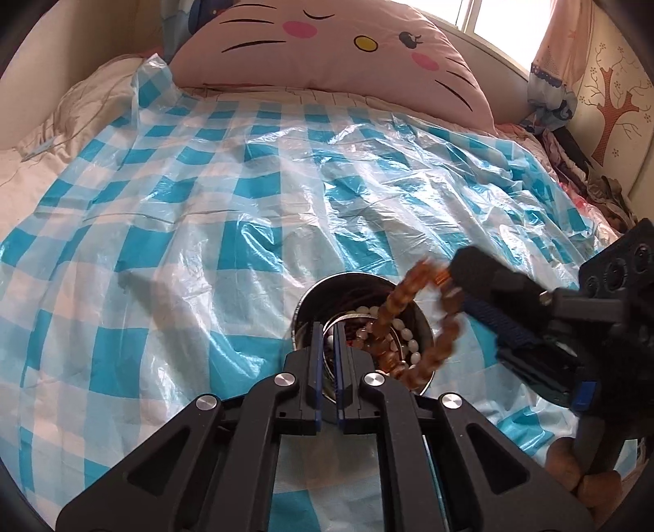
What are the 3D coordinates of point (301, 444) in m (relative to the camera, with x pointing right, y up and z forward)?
(-0.014, -0.110, 0.127)

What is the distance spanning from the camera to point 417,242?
0.252m

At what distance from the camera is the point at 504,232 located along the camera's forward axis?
1.032 ft

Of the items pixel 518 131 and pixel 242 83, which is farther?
pixel 518 131

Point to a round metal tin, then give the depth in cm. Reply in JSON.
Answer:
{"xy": [425, 327], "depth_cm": 16.2}

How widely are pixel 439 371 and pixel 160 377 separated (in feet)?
0.694

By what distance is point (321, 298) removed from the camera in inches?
6.55

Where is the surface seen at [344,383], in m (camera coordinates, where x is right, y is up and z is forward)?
(0.007, -0.040, 0.079)

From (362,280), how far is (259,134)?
1.245 feet

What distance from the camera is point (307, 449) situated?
12.6cm

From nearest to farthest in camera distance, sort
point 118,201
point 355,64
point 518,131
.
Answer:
1. point 118,201
2. point 355,64
3. point 518,131

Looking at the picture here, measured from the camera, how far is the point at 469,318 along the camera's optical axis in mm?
210

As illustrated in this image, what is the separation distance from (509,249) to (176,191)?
45.0 centimetres

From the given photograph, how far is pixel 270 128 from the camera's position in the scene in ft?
1.445

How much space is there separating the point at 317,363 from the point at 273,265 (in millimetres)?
131

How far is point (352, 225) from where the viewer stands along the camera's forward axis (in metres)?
0.266

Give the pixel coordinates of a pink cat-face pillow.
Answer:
[327, 45]

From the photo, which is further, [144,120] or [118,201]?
[144,120]

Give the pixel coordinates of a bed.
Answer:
[61,135]

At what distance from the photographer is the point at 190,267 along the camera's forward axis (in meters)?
0.184
